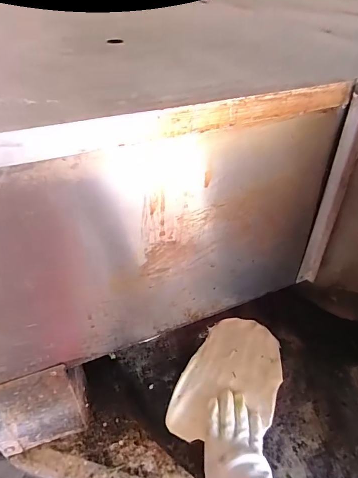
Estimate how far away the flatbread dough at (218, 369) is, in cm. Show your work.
Endpoints: (264, 326), (172, 433)
Real size ≈ 22.4 cm
Apparent size = sqrt((264 - 172)^2 + (433 - 326)^2) = 141 px
Focal length ≈ 360 px
Depth = focal length * real size / apparent size = 360 * 22.4 / 141 = 57.2 cm
